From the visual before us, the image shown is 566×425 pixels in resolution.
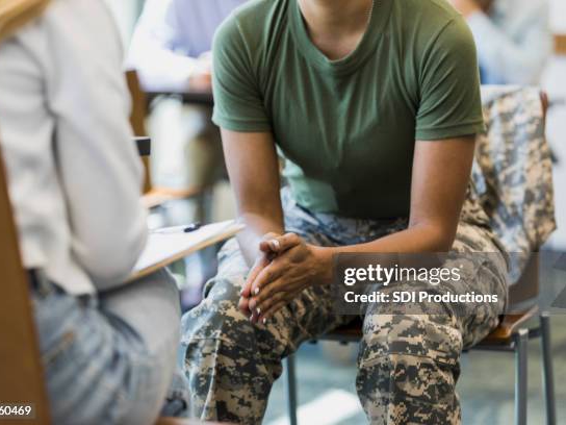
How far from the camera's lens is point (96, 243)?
1696mm

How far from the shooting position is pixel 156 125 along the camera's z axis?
665 cm

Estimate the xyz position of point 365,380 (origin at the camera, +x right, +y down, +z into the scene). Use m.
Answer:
(0.13, 0.26, 2.60)

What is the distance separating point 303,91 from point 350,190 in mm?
204

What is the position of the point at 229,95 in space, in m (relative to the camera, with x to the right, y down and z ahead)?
(-0.10, -0.21, 2.99)

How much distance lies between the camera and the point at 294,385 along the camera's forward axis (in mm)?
3714

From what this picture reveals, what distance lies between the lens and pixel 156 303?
189 cm

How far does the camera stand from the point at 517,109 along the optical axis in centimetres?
339

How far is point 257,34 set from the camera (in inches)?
118

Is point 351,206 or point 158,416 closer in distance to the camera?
point 158,416

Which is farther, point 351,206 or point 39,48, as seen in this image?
point 351,206

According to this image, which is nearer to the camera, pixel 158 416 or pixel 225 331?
pixel 158 416

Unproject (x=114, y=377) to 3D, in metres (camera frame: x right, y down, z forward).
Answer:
(-0.17, 0.17, 1.73)

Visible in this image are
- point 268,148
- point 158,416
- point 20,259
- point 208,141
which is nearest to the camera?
point 20,259

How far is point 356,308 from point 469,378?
1626mm

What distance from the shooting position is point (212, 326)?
2670mm

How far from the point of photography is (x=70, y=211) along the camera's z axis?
169cm

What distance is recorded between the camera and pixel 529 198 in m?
3.33

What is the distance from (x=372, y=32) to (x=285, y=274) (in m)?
0.50

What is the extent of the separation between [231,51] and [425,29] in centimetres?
37

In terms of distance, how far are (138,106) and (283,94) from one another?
1.16 meters

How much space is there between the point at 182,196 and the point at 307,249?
7.26 ft

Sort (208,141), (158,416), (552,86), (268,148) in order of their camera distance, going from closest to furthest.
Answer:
(158,416) → (268,148) → (208,141) → (552,86)
